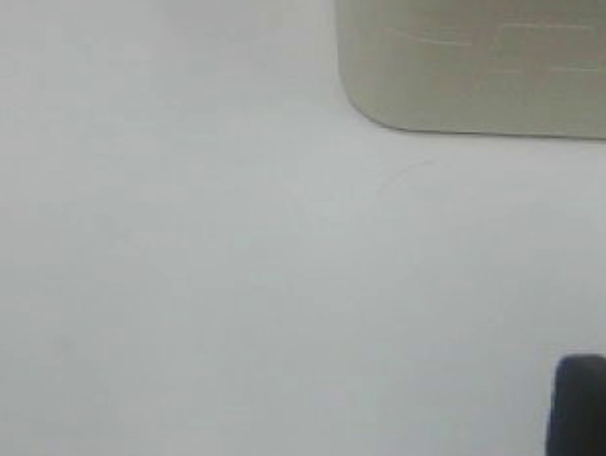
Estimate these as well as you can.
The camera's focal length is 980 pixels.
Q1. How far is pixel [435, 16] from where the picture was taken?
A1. Around 39.2cm.

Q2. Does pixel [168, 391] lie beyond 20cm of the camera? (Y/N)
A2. Y.

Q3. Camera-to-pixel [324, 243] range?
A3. Around 42.2cm.

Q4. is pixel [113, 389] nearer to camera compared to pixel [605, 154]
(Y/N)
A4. Y.

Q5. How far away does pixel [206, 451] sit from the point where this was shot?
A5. Around 36.8cm.

